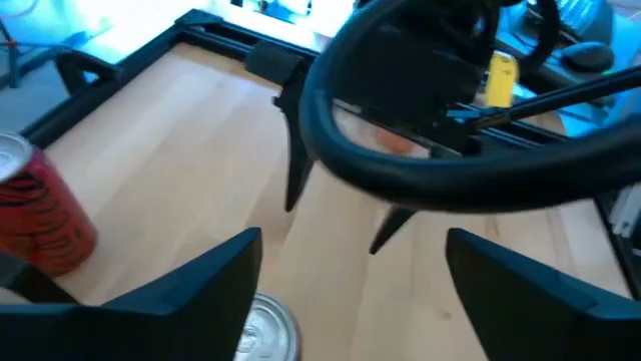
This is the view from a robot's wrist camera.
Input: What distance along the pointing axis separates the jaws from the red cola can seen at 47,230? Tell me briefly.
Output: 11.2 centimetres along the approach axis.
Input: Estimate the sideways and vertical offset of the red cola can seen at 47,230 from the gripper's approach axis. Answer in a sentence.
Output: Shift 21.3 centimetres left and 5.7 centimetres down.
